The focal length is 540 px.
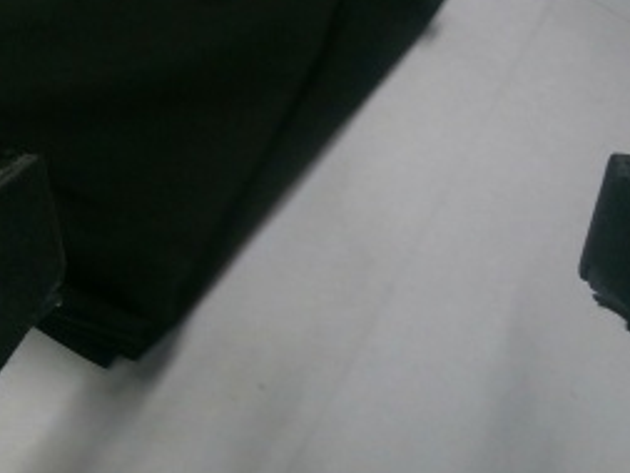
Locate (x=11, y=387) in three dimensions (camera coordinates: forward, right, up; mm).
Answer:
(117, -68, -34)

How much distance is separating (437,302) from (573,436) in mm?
47

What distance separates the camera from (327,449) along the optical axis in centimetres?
12.7

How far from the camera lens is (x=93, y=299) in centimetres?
11.1

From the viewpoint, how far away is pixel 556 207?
173 mm

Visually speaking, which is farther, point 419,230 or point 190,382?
point 419,230

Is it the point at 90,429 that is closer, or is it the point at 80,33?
the point at 90,429

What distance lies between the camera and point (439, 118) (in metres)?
0.178

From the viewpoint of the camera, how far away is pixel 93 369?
0.123 metres

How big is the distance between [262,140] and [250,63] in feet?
0.080

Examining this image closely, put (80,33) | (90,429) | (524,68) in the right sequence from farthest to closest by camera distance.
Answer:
(524,68) > (80,33) > (90,429)

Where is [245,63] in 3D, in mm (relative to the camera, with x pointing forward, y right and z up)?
(150, -20, 49)

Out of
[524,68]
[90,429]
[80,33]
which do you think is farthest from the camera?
[524,68]

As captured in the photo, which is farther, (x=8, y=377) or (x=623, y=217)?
(x=8, y=377)

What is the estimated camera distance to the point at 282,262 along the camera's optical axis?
5.68 inches

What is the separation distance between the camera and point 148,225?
0.407 ft

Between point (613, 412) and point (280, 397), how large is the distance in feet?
0.293

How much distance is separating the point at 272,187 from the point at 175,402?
61 mm

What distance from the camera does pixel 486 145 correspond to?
0.177 m

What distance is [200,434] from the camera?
122 mm

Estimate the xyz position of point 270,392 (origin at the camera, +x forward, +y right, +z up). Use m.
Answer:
(0.130, -0.011, -0.037)

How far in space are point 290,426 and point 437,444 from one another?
0.119ft
